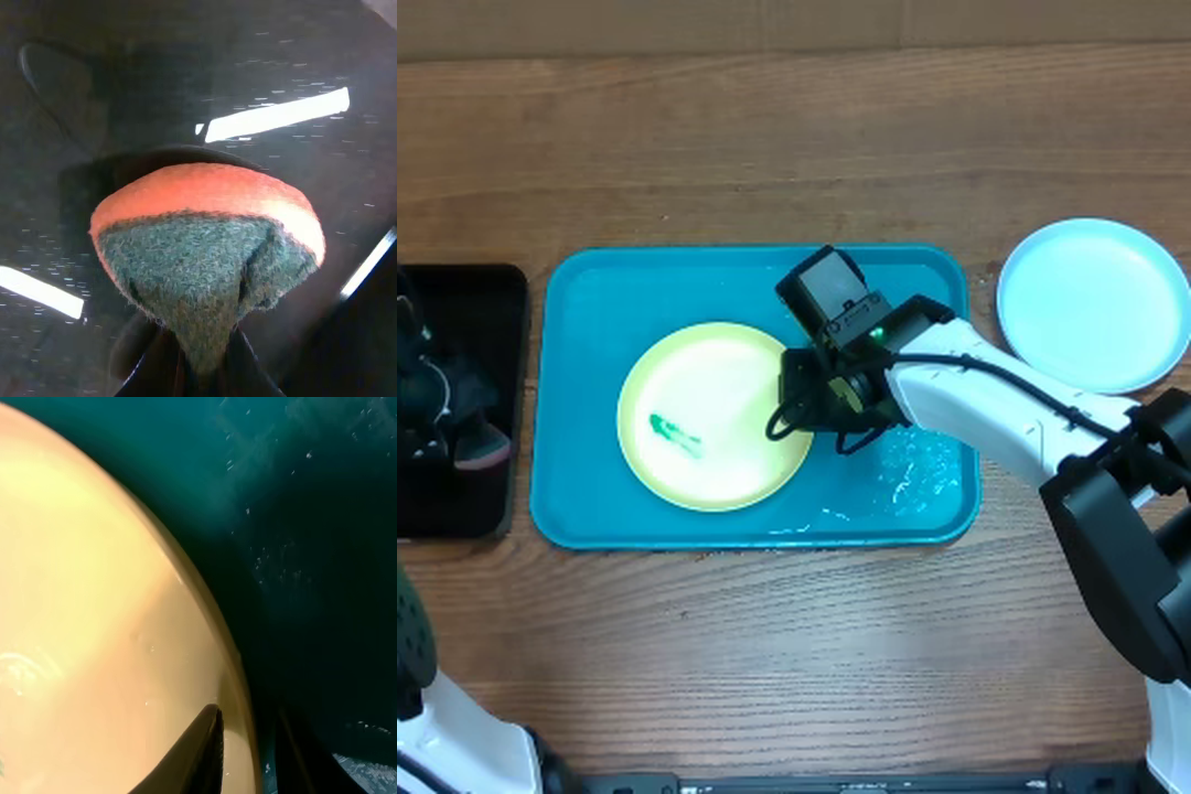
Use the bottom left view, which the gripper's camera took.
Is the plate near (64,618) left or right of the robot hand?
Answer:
Left.
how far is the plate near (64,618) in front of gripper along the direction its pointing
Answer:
20 millimeters.
